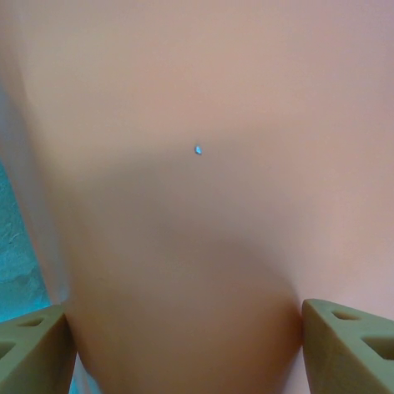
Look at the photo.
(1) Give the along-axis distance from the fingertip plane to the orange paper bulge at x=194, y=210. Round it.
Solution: 1 in.
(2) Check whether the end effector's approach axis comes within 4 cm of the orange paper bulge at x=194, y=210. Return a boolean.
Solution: True
